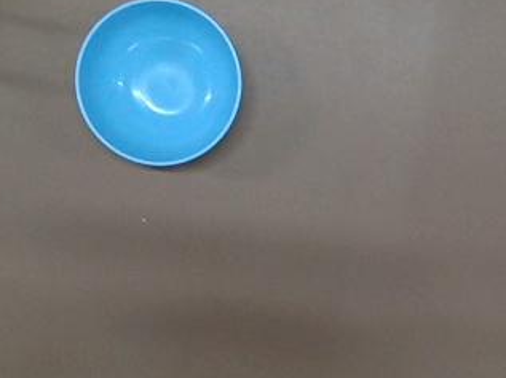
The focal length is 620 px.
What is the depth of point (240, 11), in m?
0.545
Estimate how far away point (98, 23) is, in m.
0.493
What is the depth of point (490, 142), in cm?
56.5
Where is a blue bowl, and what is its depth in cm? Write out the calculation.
Pixel: (158, 72)
Opposite edges: (75, 81), (240, 81)
Apparent size = 240 − 75 = 165 px
Real size ≈ 13.4 cm
Distance from the camera = focal length × real size / apparent size = 620 × 13.4 / 165 = 50.4 cm
